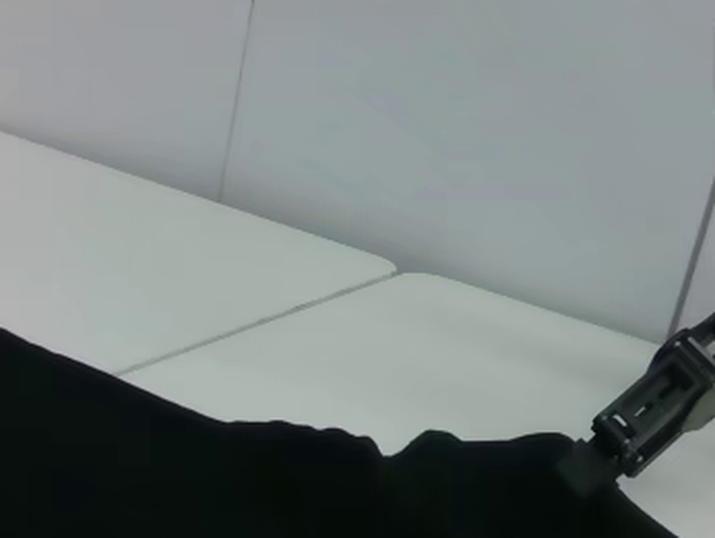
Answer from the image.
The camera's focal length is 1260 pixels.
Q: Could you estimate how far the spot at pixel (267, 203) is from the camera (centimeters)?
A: 92.6 cm from the camera.
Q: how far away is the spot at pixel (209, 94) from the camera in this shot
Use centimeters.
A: About 92.4 cm from the camera.
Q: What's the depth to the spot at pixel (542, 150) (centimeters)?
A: It's about 84.0 cm away.
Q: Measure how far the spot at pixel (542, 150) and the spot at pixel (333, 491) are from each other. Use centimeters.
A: Somewhere around 39.5 cm.
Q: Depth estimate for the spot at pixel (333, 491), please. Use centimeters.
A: Somewhere near 50.9 cm.
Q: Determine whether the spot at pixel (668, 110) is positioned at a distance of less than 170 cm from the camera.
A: yep
